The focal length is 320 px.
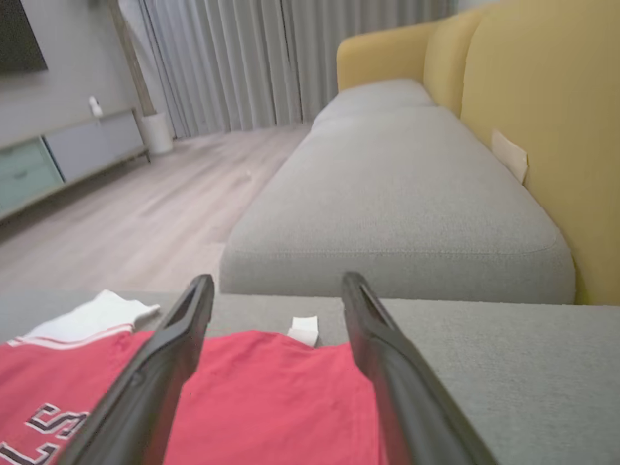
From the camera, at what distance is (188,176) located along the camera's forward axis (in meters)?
2.308

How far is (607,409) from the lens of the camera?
21.3 centimetres

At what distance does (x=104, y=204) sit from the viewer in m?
2.012

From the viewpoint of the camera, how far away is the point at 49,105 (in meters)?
2.277

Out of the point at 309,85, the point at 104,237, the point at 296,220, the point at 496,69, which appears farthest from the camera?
the point at 309,85

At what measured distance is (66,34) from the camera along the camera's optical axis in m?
2.437

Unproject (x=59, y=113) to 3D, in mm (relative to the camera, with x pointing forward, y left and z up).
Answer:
(2348, 1980, 950)

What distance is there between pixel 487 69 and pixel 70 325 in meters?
1.193

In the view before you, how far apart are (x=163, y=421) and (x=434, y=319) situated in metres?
0.297

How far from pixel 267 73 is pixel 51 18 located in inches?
75.60

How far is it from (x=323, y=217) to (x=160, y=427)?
51.7 centimetres

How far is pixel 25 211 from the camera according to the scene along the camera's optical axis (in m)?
2.072

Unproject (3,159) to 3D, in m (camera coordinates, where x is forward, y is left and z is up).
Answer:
(1.642, 1.764, 0.435)

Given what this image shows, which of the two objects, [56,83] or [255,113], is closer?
[56,83]

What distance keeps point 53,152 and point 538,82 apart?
8.173 feet

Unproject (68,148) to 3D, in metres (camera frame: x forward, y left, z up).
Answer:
(2.054, 1.665, 0.588)

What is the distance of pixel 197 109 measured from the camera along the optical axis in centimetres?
373.6

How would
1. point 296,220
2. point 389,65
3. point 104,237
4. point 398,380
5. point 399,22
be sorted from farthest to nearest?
point 399,22 > point 389,65 > point 104,237 > point 296,220 > point 398,380

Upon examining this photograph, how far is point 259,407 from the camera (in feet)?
0.729

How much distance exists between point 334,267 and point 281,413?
307 mm

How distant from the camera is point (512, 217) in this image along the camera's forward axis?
515 mm

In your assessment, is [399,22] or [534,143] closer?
[534,143]

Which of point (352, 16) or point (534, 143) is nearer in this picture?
point (534, 143)
